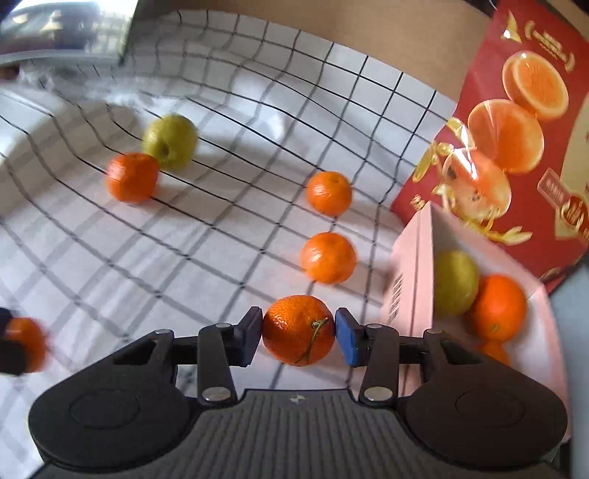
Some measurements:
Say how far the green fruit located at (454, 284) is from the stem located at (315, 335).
15 centimeters
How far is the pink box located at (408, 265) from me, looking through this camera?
21 centimeters
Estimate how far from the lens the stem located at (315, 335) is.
12 centimeters
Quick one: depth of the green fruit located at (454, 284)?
20 centimeters
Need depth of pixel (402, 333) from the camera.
16 centimeters
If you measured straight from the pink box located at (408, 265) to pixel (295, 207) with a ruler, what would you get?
13 centimeters
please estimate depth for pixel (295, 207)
28 centimeters
